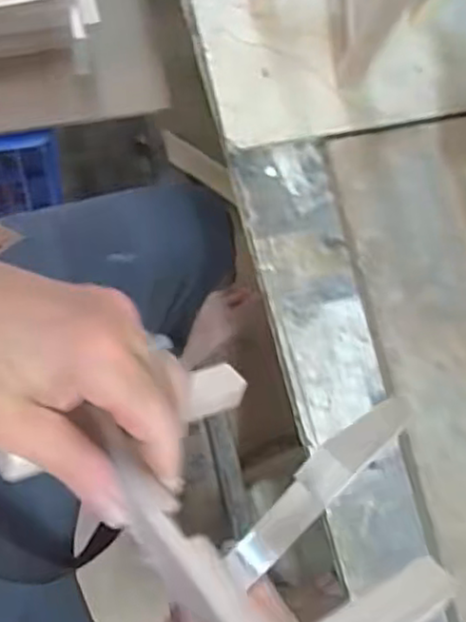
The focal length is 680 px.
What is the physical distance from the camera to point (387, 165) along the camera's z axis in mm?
570

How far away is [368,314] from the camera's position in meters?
0.55

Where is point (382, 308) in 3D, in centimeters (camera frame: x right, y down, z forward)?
(11.0, -0.4, 54.1)

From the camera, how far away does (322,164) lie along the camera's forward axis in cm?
57.2

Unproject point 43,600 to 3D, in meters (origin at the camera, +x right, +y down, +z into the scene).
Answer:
(-0.137, 0.205, 0.482)

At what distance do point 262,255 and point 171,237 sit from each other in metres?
0.08

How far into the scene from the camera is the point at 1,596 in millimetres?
467

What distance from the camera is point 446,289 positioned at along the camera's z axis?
55.2 cm

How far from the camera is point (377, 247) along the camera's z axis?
1.813ft

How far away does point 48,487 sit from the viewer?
0.51m

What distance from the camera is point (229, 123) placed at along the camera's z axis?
555 mm

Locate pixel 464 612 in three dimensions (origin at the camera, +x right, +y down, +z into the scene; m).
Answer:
(0.154, 0.205, 0.512)

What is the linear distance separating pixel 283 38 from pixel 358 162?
126mm

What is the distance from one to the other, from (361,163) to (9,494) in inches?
14.92

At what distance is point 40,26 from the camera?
0.70 metres
